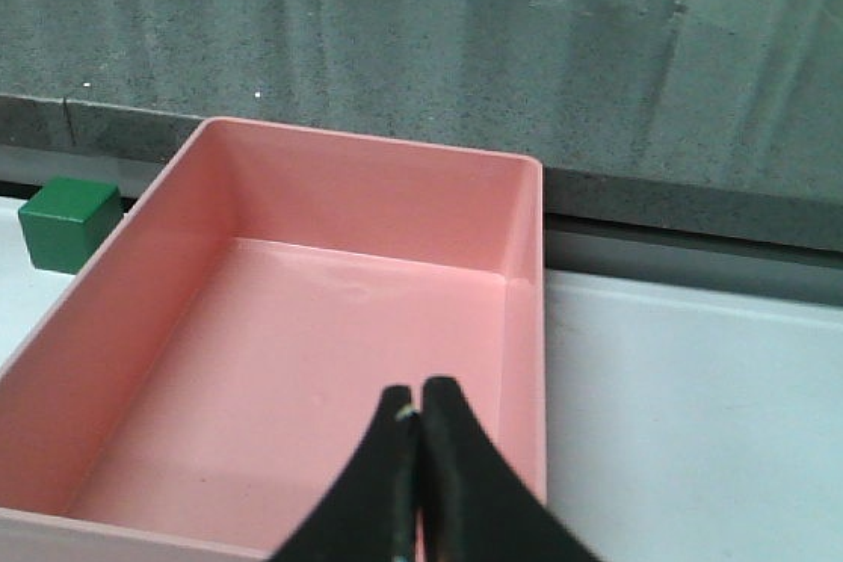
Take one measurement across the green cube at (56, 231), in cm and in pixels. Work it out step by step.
True span ≈ 6.9 cm
Endpoints: (32, 259), (98, 183)
Span in pixels = √((98 − 32)² + (259 − 183)²) = 101 px
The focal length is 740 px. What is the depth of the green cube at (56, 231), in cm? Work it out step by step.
Distance = focal length × true span ÷ span in pixels = 740 × 6.9 ÷ 101 = 50.6 cm
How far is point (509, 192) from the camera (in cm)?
51.5
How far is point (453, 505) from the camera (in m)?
0.08
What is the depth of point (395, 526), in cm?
7.5
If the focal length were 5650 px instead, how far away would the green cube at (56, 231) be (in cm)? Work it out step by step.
Distance = focal length × true span ÷ span in pixels = 5650 × 6.9 ÷ 101 = 386.0 cm
